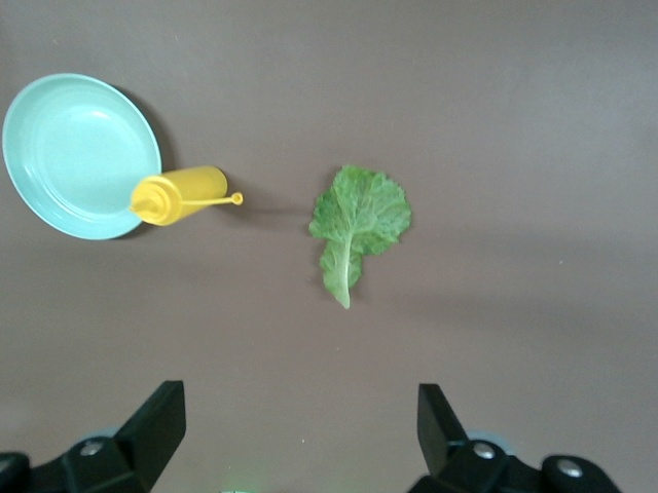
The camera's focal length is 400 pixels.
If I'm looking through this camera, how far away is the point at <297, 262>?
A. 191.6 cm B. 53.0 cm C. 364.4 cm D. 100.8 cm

B.

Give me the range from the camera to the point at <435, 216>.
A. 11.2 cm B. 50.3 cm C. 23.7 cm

B.

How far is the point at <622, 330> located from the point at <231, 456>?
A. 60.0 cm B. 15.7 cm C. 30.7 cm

A.

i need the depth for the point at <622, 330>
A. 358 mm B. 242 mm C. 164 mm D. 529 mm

D.

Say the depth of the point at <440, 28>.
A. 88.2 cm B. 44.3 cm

B.

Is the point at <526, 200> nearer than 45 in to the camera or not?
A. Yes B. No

A.

